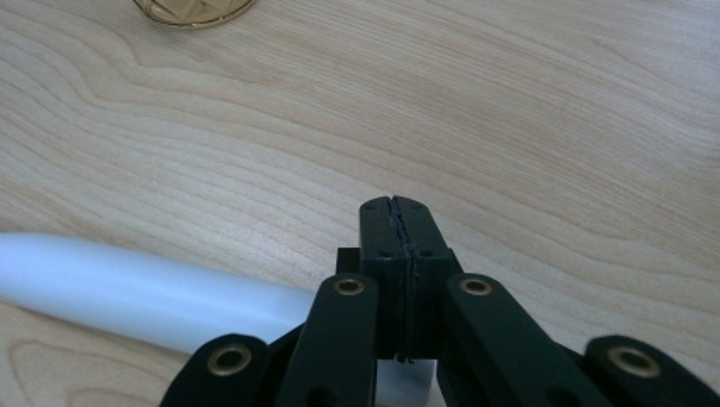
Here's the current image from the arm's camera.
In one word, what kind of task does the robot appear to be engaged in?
Manipulation
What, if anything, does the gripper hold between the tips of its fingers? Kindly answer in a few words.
Nothing visible; the tips are closed.
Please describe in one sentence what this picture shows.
A black robotic gripper is positioned above a light wood-grain surface, with a smooth, white, elongated object beneath it and part of a round, gold-coloured object at the top edge.
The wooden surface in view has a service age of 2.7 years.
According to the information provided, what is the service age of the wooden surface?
2.7 years
Please compare the spot at (403,217) and the spot at (495,195) and say which is nearer to the camera.
The spot at (403,217) is the nearer one.
